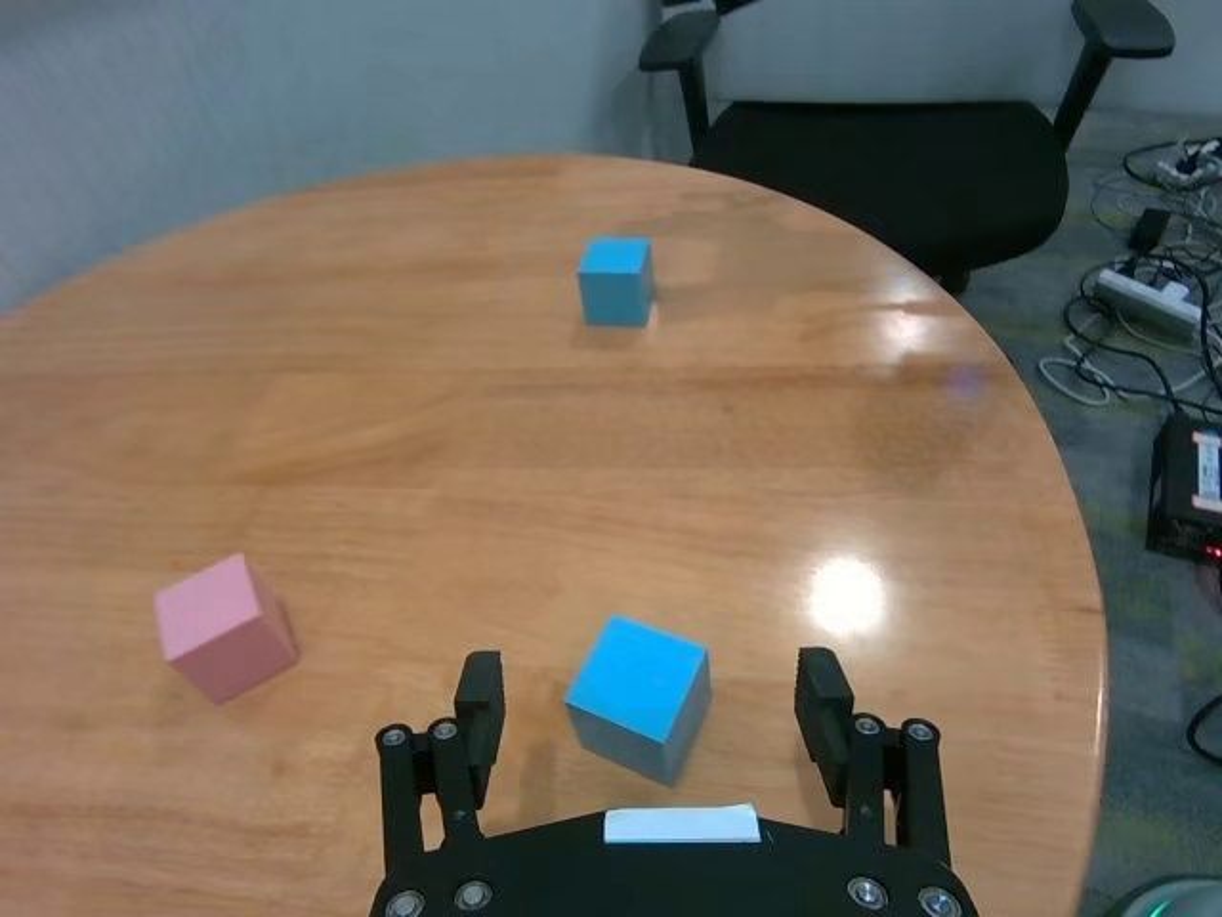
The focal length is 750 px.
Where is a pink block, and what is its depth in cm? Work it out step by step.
Location: (226, 635)
Edges: (194, 574), (251, 687)
Size in pixels = sqrt((251 - 194)^2 + (687 - 574)^2) = 127 px
Physical size: about 4.1 cm
Depth = focal length * physical size / size in pixels = 750 * 4.1 / 127 = 24.2 cm
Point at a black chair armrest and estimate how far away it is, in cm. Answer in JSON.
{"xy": [1142, 39], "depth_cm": 89.8}
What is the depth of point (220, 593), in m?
0.239
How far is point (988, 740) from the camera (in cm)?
20.6
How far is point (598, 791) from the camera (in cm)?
21.0
